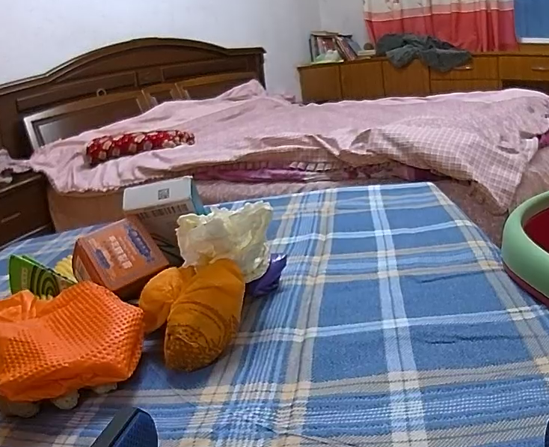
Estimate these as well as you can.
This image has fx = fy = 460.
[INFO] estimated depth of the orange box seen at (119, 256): 28 centimetres
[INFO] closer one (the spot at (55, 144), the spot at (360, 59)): the spot at (55, 144)
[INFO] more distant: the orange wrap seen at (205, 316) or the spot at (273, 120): the spot at (273, 120)
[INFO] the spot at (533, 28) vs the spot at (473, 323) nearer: the spot at (473, 323)
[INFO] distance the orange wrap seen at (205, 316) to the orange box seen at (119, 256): 9 centimetres
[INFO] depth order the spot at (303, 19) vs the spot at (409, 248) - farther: the spot at (303, 19)
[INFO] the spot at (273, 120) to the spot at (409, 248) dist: 176 centimetres
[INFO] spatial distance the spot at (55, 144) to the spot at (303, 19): 253 centimetres
